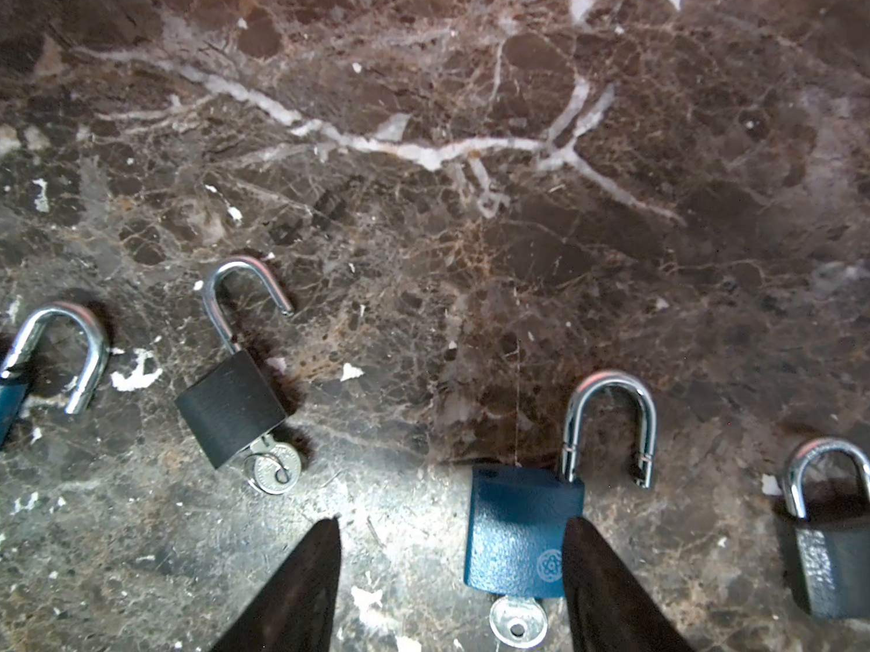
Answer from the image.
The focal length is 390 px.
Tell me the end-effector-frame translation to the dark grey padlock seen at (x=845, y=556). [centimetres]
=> right: 12.3 centimetres; down: 2.8 centimetres; forward: 1.3 centimetres
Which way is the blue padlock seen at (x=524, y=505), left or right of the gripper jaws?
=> right
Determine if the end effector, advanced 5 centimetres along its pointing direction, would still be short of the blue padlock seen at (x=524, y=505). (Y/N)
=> N
